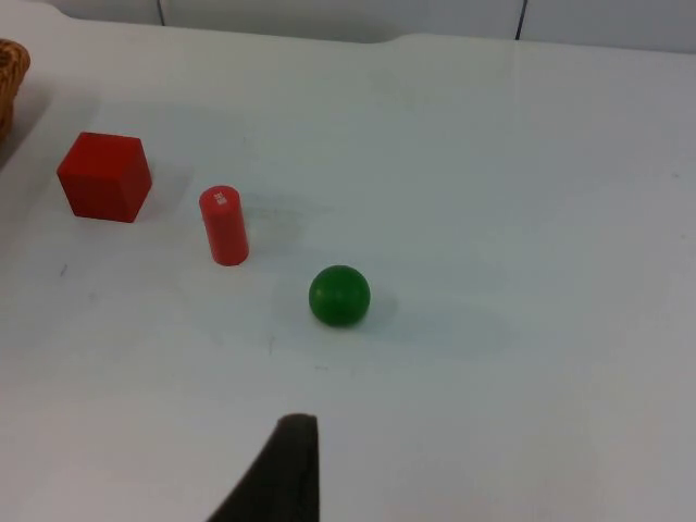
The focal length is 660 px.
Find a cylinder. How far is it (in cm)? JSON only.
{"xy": [225, 225], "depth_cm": 47.7}
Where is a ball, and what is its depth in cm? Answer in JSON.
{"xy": [339, 295], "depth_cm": 45.1}
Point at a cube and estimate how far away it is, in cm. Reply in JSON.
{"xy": [104, 177], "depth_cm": 50.4}
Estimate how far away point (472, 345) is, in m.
0.464
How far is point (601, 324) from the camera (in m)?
0.477
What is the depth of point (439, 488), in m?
0.397
